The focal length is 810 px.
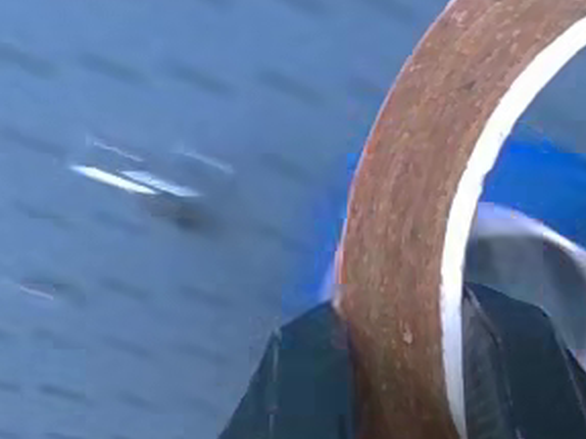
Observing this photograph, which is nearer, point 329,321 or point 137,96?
point 329,321

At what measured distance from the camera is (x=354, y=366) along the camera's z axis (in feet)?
0.30

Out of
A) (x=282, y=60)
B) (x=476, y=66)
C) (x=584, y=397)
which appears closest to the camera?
(x=584, y=397)

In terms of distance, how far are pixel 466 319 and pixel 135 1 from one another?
14.2 centimetres

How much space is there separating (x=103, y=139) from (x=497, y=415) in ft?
0.55

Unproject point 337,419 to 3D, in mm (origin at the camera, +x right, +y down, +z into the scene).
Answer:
(4, 18, 71)

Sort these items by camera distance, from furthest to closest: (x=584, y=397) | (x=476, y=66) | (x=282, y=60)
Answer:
(x=282, y=60) → (x=476, y=66) → (x=584, y=397)

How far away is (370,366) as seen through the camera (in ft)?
0.30

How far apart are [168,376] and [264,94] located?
0.11 m

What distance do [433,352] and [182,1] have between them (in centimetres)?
13.7

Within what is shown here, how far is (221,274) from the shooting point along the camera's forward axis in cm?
23.9

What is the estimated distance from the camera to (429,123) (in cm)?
9.5

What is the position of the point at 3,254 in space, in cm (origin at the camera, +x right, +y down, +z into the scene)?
(-8.7, 1.1, 24.6)

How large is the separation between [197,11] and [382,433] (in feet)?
0.46

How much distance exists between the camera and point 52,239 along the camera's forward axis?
0.790 feet

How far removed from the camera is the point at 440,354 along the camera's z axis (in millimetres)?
89

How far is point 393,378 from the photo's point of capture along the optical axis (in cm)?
9.0

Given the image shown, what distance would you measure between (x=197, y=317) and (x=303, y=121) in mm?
75

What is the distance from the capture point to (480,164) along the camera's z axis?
94 millimetres

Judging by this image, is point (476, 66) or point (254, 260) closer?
point (476, 66)

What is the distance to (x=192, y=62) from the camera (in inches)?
8.17

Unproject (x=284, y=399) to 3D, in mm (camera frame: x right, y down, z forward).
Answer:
(-1, 17, 74)
